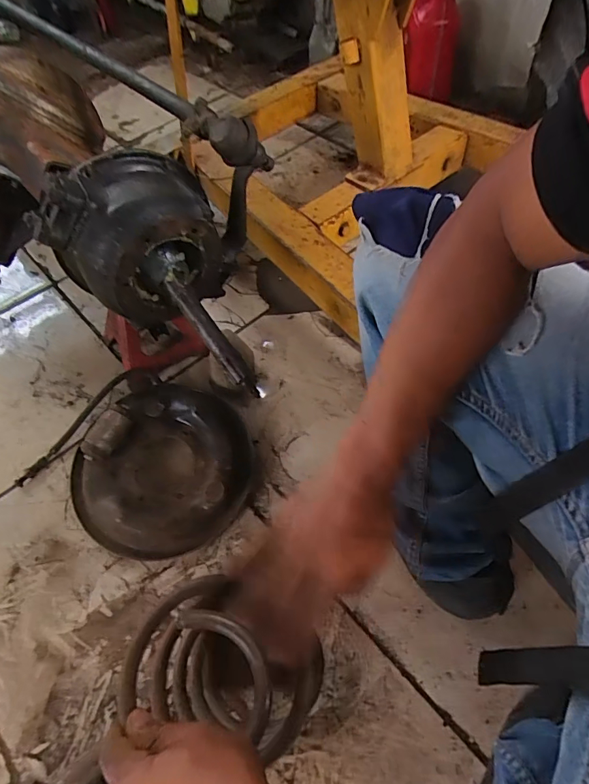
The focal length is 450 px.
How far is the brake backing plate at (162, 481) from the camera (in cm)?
68.8
